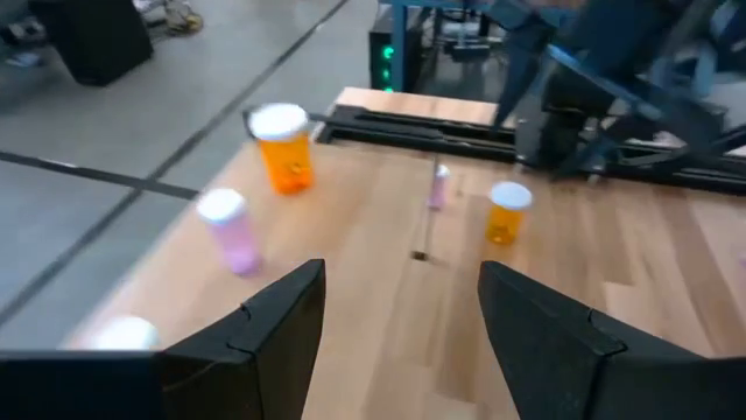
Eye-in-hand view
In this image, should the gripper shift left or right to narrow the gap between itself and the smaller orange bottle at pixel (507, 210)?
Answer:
right
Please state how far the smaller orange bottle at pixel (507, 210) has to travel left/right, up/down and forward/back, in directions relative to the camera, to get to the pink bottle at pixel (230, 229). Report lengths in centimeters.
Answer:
left by 24.8 cm, down by 1.4 cm, back by 19.9 cm
